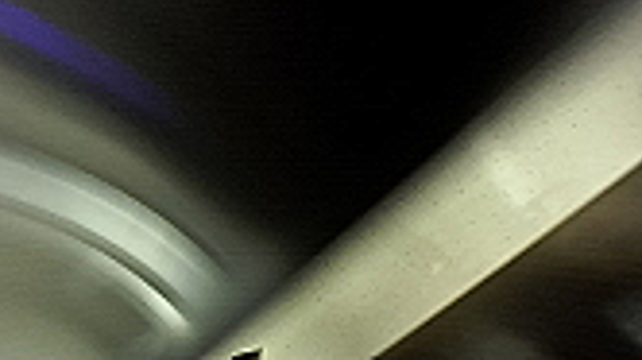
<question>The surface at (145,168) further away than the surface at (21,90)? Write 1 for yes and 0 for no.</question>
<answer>1</answer>
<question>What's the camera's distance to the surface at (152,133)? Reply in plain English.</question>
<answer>The estimated depth of the surface at (152,133) from the camera is 177 millimeters.</answer>
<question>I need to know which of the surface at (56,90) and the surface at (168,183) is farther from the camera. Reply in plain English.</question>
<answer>Of the pair the surface at (56,90) and the surface at (168,183), the one farther out is the surface at (168,183).</answer>
